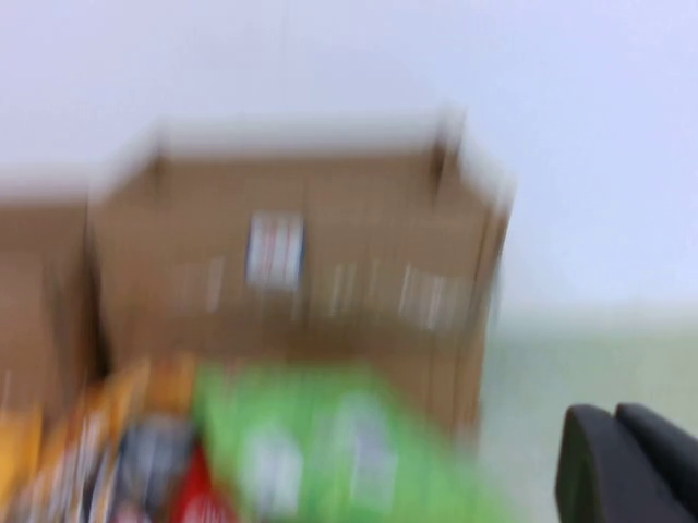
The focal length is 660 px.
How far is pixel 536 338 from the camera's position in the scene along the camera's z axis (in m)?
0.657

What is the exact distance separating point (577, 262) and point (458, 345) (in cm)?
25.5

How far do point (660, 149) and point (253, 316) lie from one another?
1.427 ft

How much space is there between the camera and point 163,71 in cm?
60.5

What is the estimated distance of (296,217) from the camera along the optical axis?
0.444m

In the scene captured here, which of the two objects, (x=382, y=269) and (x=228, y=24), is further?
(x=228, y=24)

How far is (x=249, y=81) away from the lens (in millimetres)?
611

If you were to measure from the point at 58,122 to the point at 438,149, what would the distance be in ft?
1.167

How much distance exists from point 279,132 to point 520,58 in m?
0.232

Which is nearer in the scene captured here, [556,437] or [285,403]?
[285,403]

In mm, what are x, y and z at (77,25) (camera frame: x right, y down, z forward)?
(-236, -220, 586)

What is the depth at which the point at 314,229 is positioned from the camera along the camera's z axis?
0.450 metres

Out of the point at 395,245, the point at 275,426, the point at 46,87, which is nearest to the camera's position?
the point at 275,426

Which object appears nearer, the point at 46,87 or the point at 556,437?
the point at 556,437

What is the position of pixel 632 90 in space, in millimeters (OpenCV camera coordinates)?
(266, -174, 624)

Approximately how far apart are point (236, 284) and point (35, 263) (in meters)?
0.130

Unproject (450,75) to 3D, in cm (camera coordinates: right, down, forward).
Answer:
(9.6, -18.5, 61.3)

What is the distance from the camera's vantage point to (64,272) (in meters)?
0.454

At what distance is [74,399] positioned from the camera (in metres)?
0.484

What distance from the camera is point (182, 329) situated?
494 mm

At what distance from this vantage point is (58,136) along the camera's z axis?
2.065 feet

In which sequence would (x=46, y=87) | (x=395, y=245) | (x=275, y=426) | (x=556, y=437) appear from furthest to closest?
(x=46, y=87) > (x=556, y=437) > (x=395, y=245) > (x=275, y=426)

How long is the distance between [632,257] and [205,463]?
50.8 centimetres
